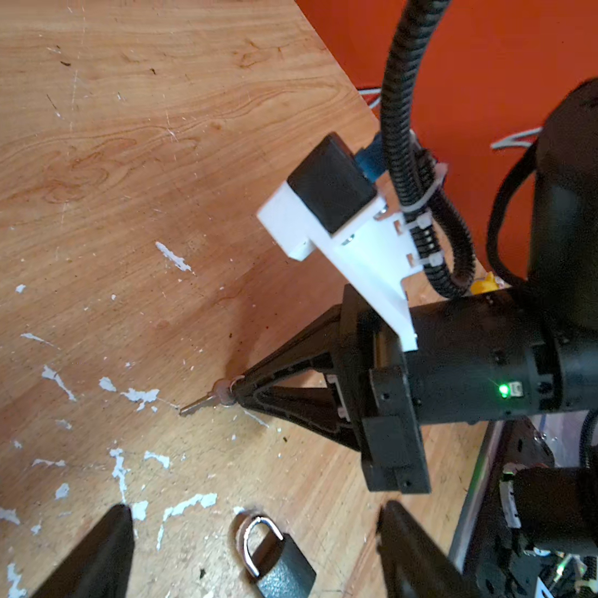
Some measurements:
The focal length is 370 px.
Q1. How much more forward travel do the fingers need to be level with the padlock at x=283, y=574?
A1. 2.3 in

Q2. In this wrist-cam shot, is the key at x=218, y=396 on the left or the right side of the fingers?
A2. left

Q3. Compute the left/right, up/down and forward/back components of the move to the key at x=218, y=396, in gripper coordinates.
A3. 0.8 in to the left, 2.4 in down, 4.9 in forward

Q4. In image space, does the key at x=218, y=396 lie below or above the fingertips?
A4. above

